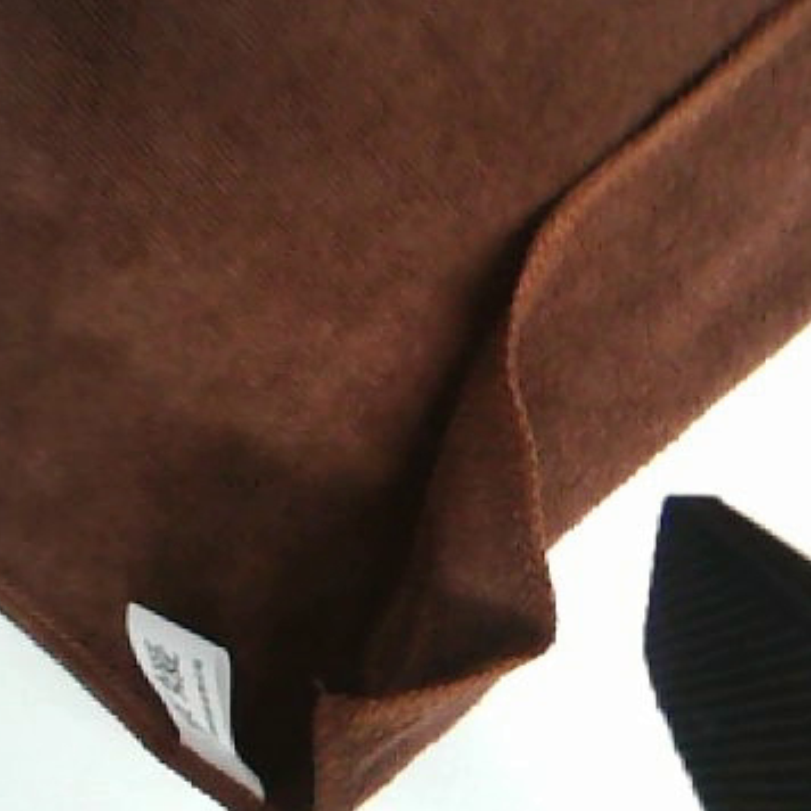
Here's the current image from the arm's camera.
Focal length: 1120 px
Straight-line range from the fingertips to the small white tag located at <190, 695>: 10 centimeters.
